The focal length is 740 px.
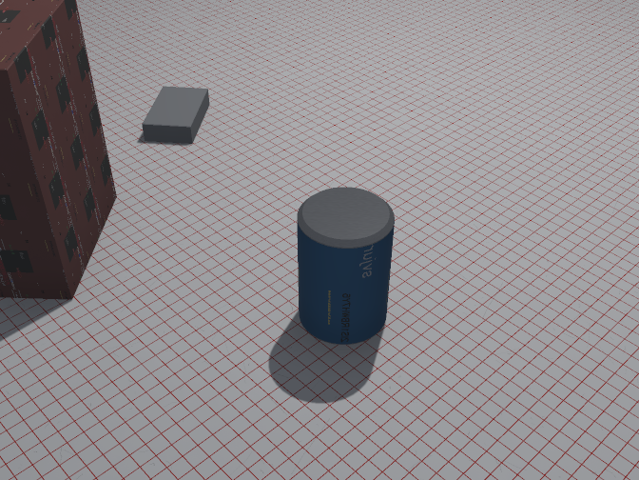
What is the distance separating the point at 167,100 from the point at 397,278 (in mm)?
378

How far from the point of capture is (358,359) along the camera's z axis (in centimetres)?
59.3

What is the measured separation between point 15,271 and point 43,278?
0.023 meters

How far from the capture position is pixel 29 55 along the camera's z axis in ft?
1.785

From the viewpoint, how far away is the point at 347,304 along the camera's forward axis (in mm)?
571

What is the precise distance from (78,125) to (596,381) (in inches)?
18.82

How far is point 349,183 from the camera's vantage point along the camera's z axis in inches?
30.82

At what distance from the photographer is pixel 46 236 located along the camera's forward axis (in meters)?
0.600

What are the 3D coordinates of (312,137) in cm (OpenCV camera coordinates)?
(-0.8, -11.7, 85.4)

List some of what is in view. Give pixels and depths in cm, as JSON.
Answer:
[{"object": "box", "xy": [176, 114], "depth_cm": 84.7}, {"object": "can", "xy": [344, 264], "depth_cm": 54.5}]

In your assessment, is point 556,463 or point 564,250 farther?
point 564,250

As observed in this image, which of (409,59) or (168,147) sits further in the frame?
(409,59)

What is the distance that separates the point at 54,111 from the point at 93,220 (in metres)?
0.130

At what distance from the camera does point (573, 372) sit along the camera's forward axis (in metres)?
0.583

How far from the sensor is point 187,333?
0.614 metres

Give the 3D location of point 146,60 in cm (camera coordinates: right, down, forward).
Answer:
(-23.2, -24.1, 100.5)

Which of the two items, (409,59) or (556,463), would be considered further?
(409,59)

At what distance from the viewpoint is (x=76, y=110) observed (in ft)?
2.102
